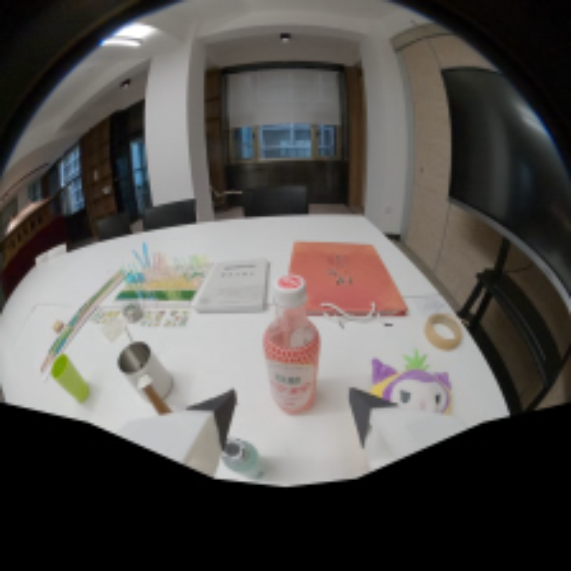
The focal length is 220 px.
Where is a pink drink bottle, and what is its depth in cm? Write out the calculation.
Position in the image: (289, 347)
Edges: (263, 345), (319, 345)
Span in pixels = 319 - 263 = 56 px
Real span ~ 5.9 cm
Distance from the camera = focal length * real span / span in pixels = 220 * 5.9 / 56 = 23.2 cm
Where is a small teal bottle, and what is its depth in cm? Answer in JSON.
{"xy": [240, 455], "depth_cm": 15.6}
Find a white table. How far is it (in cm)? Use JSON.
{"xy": [383, 248], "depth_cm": 78.7}
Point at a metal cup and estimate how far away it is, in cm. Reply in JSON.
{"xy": [144, 370], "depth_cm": 27.3}
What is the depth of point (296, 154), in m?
4.038
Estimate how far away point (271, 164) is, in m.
4.145
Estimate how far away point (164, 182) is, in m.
2.233
